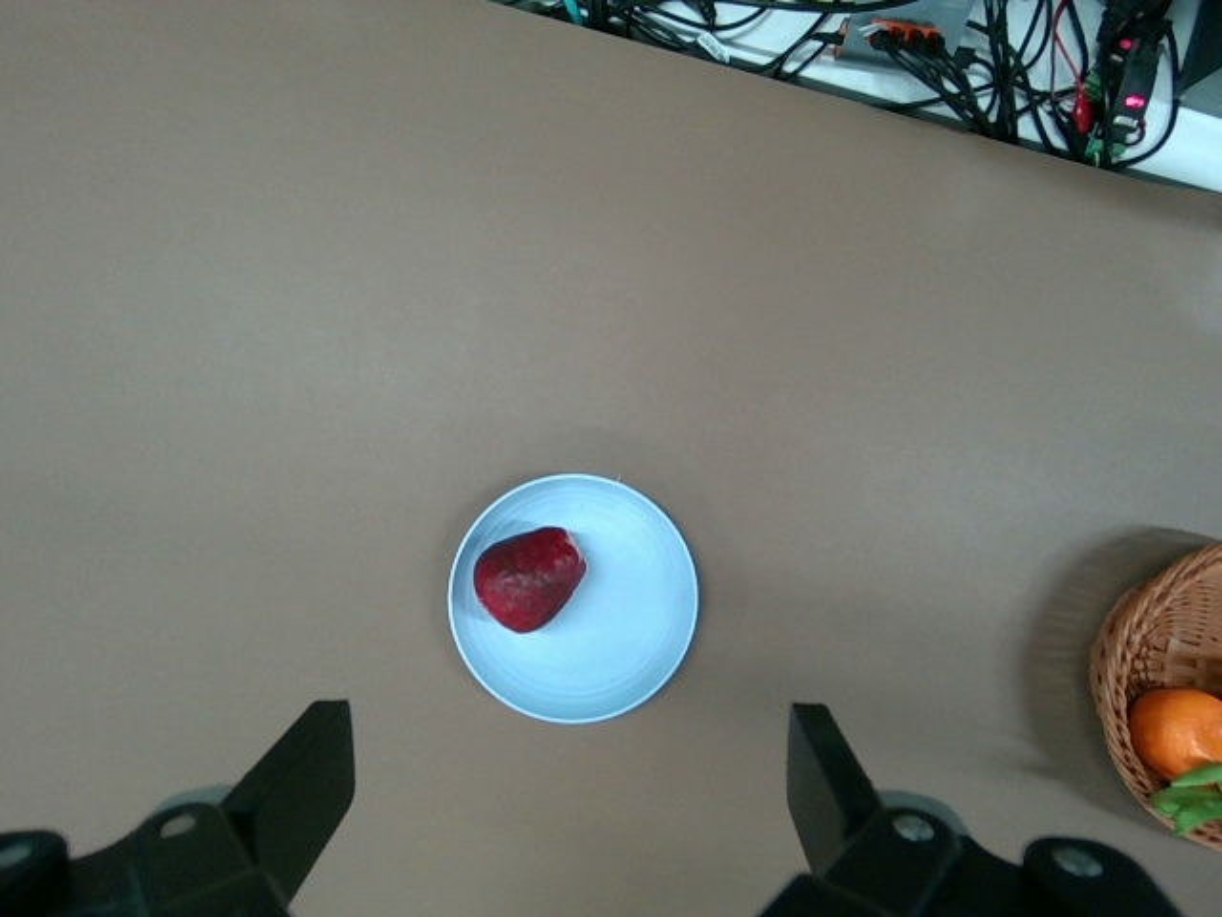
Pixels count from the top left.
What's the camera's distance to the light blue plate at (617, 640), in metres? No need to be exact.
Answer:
0.60 metres
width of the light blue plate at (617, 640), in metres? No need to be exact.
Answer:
0.20 metres
